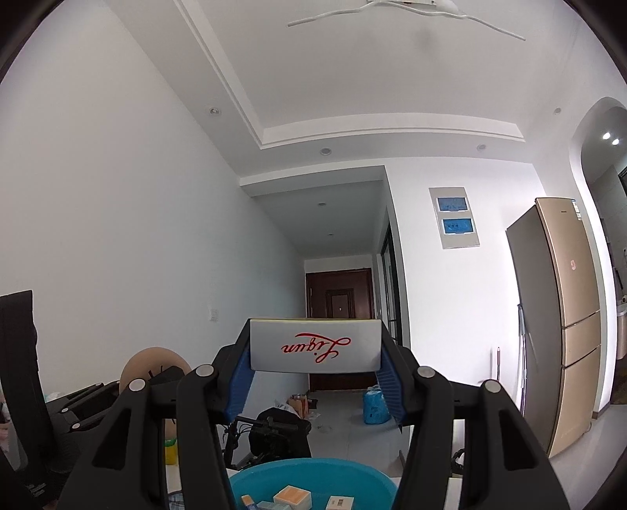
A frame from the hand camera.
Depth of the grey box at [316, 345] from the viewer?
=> It's about 10.0 cm away.
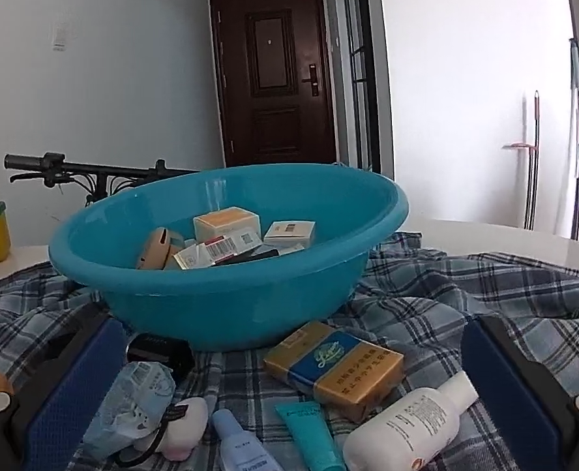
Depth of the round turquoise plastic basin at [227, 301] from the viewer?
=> It's about 25.8 cm away.
